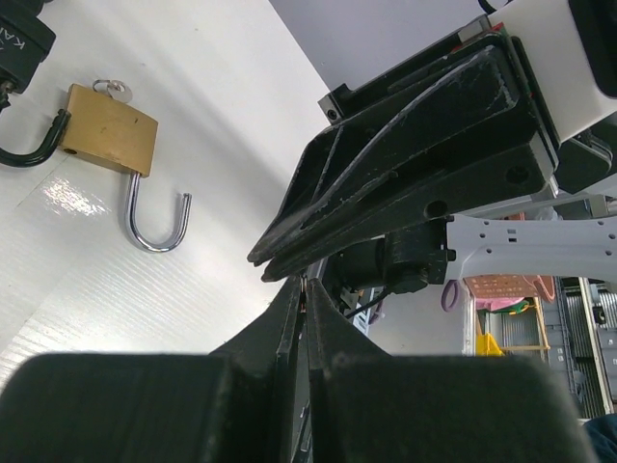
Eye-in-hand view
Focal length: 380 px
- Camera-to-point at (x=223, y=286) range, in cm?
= 35.9
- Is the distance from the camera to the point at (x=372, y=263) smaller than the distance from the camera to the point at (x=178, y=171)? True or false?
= false
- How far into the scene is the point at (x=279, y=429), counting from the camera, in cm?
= 6.1
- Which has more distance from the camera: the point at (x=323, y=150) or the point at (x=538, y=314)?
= point at (x=538, y=314)
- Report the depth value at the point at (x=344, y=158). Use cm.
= 18.1
